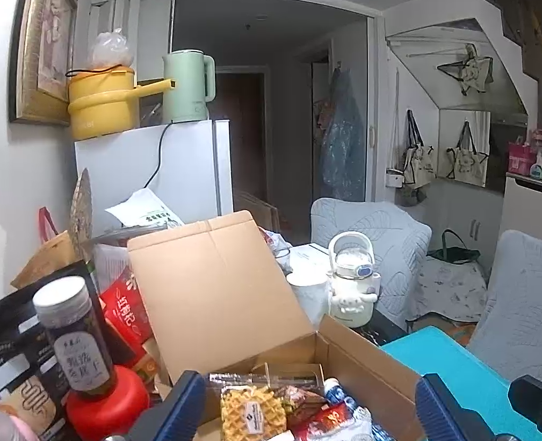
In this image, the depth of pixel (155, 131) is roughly 95cm.
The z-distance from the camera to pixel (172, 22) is 144cm.
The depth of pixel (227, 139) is 105cm.
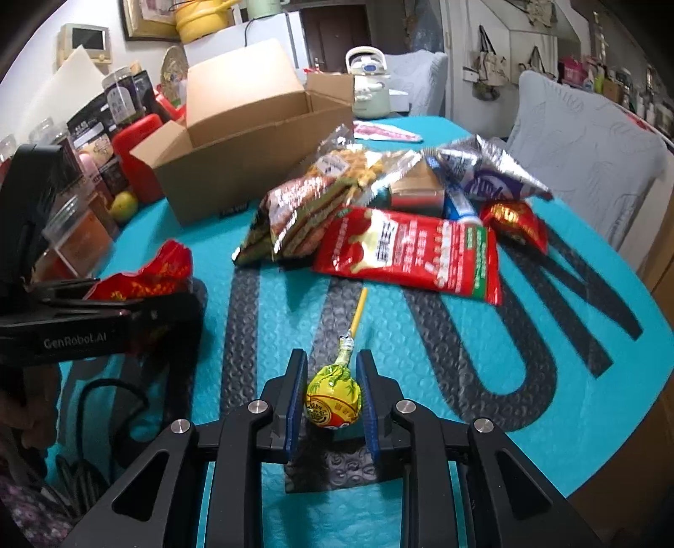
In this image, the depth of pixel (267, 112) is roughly 39cm.
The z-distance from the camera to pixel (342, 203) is 17cm.
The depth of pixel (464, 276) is 15cm.
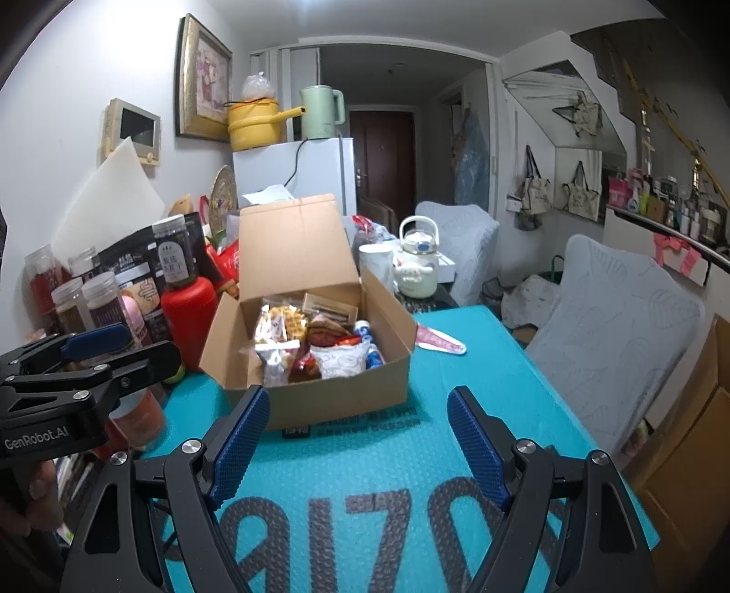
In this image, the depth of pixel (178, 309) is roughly 37cm.
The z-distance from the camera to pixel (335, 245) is 55cm.
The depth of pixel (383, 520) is 23cm.
